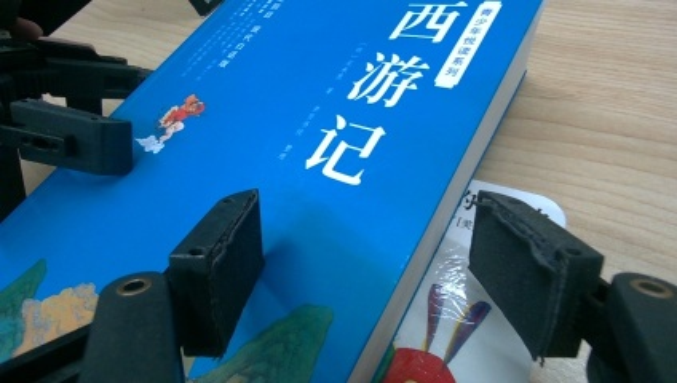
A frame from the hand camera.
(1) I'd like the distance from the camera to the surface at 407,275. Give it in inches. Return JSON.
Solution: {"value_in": 3.7}
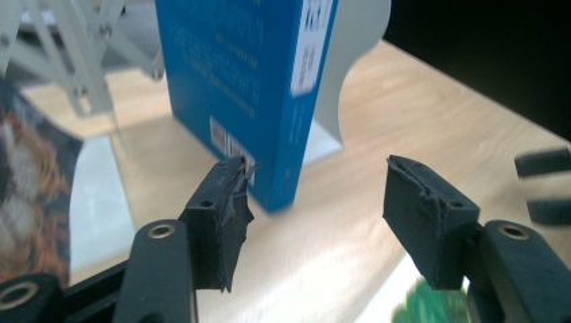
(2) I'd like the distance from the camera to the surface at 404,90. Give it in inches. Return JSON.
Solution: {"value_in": 17.1}
